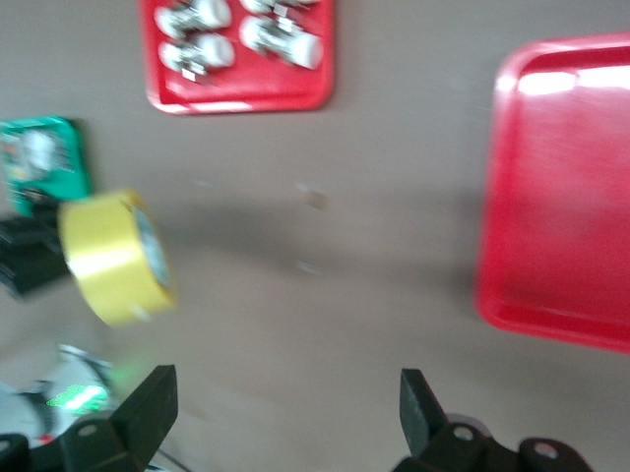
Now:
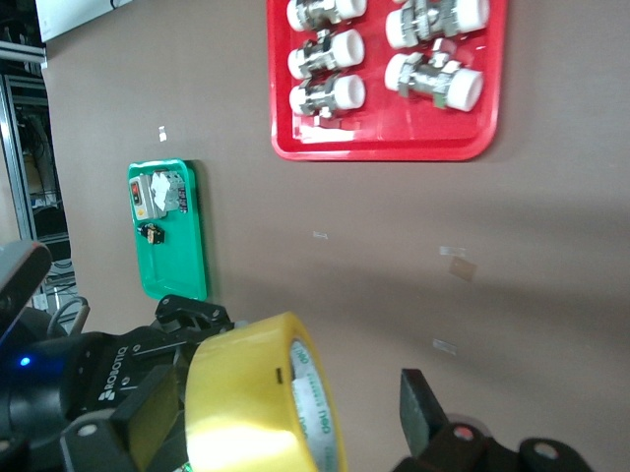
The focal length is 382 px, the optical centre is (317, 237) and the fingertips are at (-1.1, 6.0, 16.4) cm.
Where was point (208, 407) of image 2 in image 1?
[80, 239]
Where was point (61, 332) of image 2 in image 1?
out of view
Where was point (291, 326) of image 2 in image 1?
[134, 198]
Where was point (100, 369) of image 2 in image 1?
out of view
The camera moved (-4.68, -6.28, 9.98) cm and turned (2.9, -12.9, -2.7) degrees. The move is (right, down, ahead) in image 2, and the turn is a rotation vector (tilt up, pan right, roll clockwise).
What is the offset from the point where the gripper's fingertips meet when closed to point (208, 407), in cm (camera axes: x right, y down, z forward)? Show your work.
Same point in image 1: (80, 239)
Lens distortion: small
Corrected for the turn = (80, 239) rotated by (-2.9, 12.9, 2.7) degrees = (186, 249)
Parallax in y = 249 - 407 = -158 px
Pixels from centre = 249 - 237 = 12 px
Depth = (focal length × move down - pixels from centre × move ahead) / parallax = (382 × (-6.28) - 12 × 9.98) / (-158) = (-2398.96 - 119.76) / (-158) = -2518.72 / (-158) = 15.9 cm
Right of the camera = (x - centre x) × depth / focal length = (208 - 317) × 15.9 / 382 = -4.5 cm
Down from the camera = (y - centre y) × depth / focal length = (407 - 237) × 15.9 / 382 = 7.1 cm
Offset = (right, down, depth) - fingertips = (-4.5, 7.1, 15.9) - (-1.1, 6.0, 16.4) = (-3.4, 1.1, -0.5) cm
Between the fingers? maybe
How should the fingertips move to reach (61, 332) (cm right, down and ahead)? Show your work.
Same point in image 1: out of view, so can't triangulate
Estimated depth ≈ 27.1 cm
Right of the camera ≈ -18.4 cm
Down from the camera ≈ 6.9 cm
Offset = (right, down, depth) - fingertips = (-18.4, 6.9, 27.1) - (-1.1, 6.0, 16.4) = (-17.3, 0.9, 10.7) cm
Between the fingers? no
